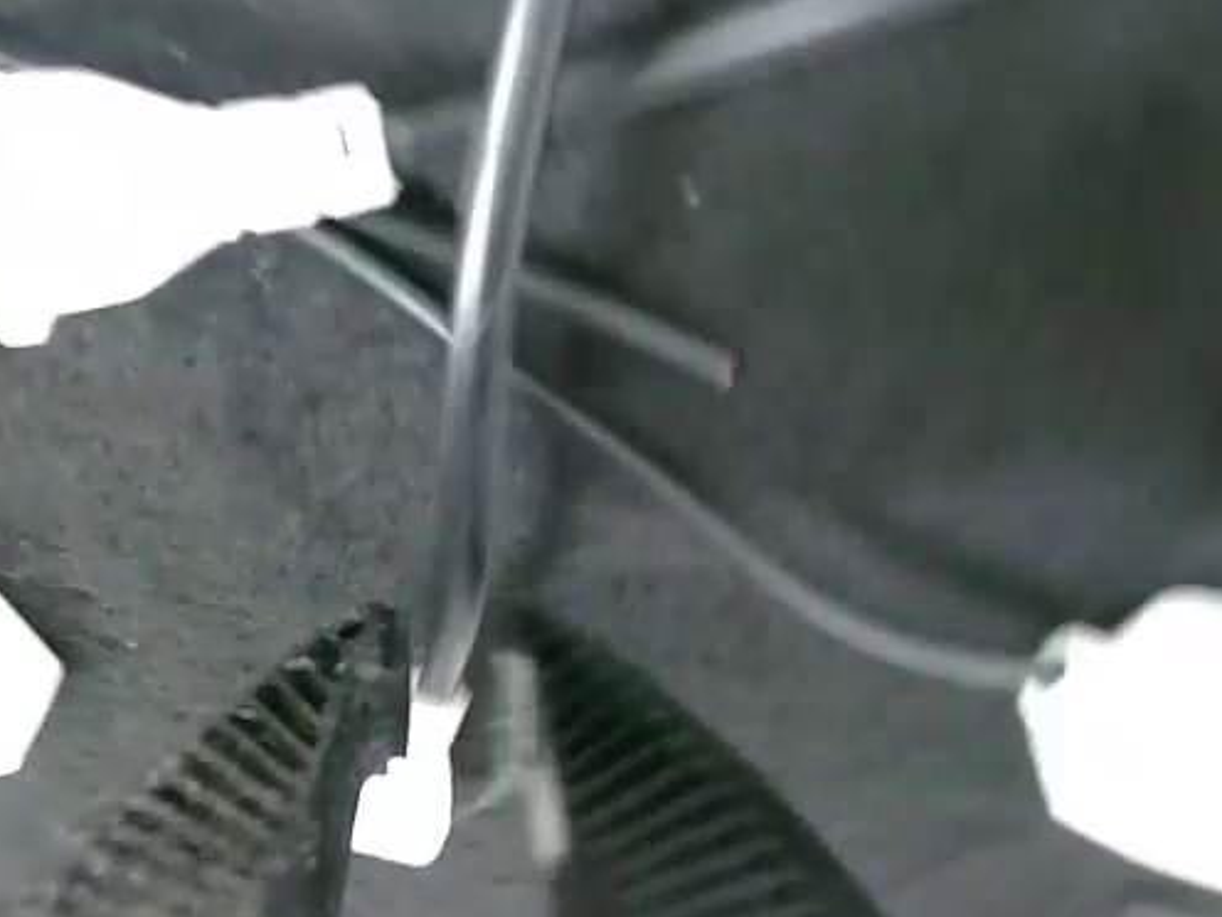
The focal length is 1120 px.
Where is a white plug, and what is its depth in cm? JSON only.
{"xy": [84, 186], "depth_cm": 10.6}
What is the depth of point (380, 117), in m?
0.11
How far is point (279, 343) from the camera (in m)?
0.13
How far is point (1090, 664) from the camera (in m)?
0.15
